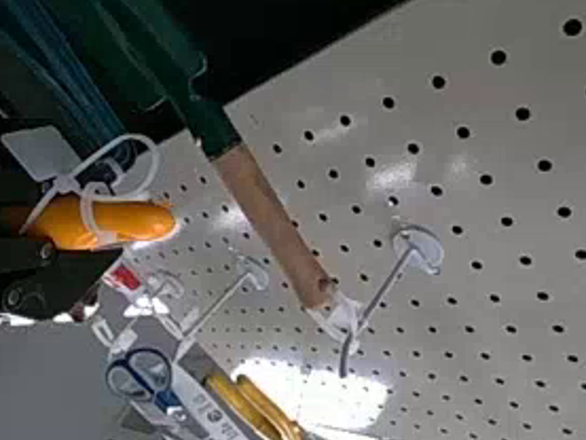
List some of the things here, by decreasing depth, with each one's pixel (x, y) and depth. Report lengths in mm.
metal pegboard hook: [161, 282]; 521 mm
blue scissors: [140, 375]; 508 mm
metal pegboard hook: [250, 271]; 406 mm
metal pegboard hook: [415, 246]; 290 mm

